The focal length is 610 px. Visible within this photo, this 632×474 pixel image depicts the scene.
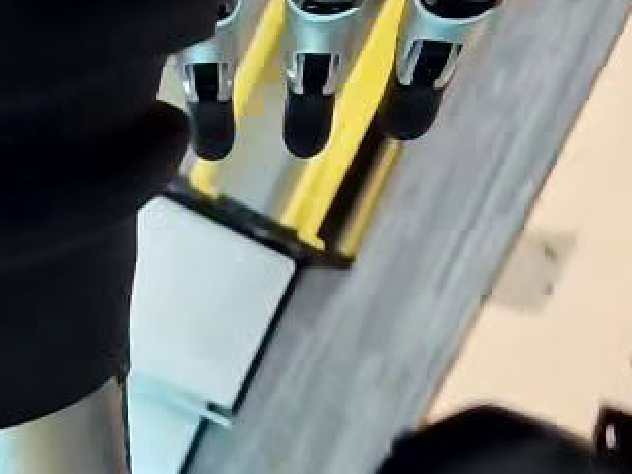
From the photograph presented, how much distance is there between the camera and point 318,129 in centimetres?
17.8

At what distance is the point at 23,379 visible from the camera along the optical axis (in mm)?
65

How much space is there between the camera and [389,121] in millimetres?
171

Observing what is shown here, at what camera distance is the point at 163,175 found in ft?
0.205

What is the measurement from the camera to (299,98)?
0.169 metres

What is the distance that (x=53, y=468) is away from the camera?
7.3cm

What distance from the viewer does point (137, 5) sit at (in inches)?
1.96

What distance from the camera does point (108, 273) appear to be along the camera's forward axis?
0.066 m

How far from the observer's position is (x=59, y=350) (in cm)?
6.6

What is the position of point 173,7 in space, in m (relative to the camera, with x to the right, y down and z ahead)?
(-0.012, -0.020, 0.053)
